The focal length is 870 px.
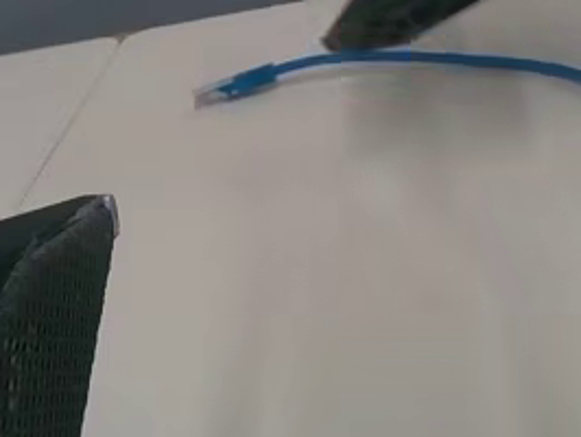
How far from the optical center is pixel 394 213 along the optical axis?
320 mm

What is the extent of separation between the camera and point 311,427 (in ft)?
0.847

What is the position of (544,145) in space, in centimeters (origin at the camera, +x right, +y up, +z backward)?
(9.6, 2.8, -32.3)

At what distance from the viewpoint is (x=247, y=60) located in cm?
45.3

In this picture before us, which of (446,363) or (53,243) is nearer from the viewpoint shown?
(53,243)

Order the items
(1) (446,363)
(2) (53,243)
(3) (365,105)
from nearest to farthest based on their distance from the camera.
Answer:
1. (2) (53,243)
2. (1) (446,363)
3. (3) (365,105)

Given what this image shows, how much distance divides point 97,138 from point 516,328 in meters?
0.251

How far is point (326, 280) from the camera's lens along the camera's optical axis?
0.998ft

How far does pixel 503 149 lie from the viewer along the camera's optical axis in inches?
12.93

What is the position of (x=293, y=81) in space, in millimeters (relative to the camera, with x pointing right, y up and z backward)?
(1, 67, -421)

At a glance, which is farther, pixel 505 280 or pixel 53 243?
pixel 505 280

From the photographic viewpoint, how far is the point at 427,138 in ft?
1.144

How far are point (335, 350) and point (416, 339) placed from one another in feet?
0.085

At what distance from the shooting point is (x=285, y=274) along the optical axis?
12.32 inches

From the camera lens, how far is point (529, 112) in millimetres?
342

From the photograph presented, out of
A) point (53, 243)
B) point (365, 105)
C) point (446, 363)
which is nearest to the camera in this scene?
point (53, 243)

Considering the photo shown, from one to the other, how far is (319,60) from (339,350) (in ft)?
0.617

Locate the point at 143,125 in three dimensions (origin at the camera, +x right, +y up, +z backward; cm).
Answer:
(-7.3, 4.7, -43.4)

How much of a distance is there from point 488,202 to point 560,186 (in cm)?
2.6

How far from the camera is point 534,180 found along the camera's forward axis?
31.0 cm

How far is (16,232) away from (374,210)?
0.245 metres

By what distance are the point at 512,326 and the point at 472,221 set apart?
0.051m

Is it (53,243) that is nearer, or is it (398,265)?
(53,243)
